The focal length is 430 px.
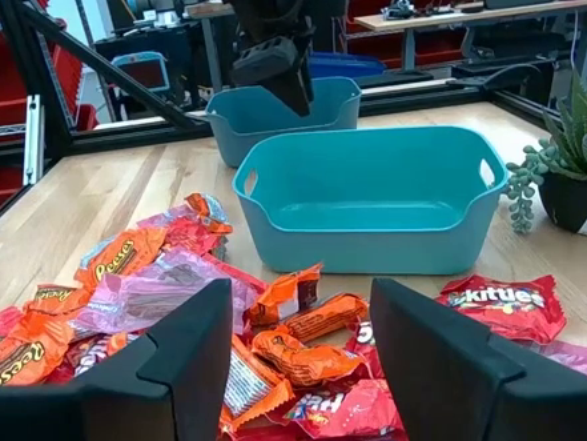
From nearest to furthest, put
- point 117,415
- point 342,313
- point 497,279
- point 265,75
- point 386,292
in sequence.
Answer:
point 117,415, point 386,292, point 342,313, point 497,279, point 265,75

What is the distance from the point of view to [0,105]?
1573 mm

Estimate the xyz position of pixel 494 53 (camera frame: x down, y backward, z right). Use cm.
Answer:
(-127.2, -338.5, 152.8)

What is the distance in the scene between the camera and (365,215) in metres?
0.434

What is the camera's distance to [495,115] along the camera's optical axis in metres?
0.675

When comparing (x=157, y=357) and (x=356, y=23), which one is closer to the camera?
(x=157, y=357)

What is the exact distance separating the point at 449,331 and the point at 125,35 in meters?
3.136

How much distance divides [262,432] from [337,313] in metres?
0.092

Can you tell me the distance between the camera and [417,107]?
73.4 centimetres

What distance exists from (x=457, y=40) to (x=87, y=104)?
122.39 inches

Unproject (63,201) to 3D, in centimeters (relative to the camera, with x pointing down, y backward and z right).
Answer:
(-2.5, -54.6, -30.4)

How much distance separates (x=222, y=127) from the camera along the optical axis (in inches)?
21.45

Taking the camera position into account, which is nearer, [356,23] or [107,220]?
[107,220]

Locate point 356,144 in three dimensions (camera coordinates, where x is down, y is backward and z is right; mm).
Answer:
(-75, -429, 60)

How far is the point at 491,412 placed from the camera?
0.204 ft

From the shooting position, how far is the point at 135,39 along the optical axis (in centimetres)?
272.1

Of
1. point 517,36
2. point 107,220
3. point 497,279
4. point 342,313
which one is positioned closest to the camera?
point 342,313

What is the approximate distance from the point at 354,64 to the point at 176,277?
3000 millimetres

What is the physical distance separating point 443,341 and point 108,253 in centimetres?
36.3

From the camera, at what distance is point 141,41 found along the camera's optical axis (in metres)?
2.737

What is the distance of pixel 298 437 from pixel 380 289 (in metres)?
0.162

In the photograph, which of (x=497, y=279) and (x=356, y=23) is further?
(x=356, y=23)

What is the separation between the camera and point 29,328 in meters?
0.290
